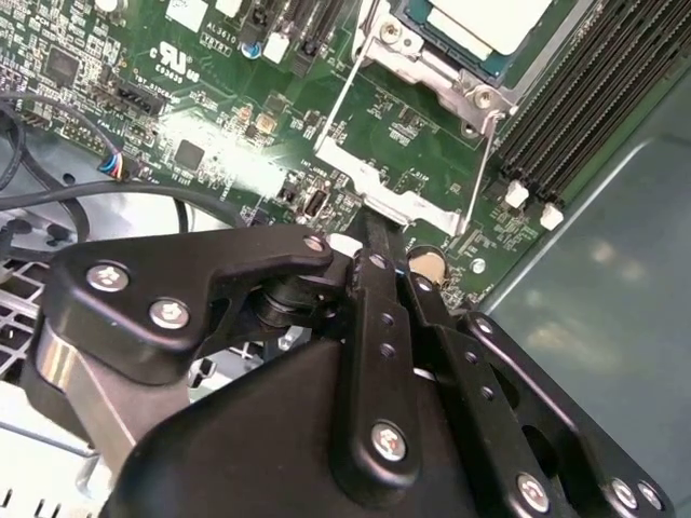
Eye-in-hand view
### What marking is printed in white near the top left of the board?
A UL-style logo

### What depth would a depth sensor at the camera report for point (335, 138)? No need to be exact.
19cm

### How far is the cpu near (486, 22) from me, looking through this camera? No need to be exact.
16cm

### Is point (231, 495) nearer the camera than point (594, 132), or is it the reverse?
point (231, 495)

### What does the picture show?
A black mechanical gripper reaches toward a metal latch on a green circuit board inside a metal case.

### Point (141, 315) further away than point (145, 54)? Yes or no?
no

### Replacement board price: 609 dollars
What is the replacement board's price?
609 dollars

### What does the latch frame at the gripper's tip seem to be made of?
It seems to be made of shiny metal.

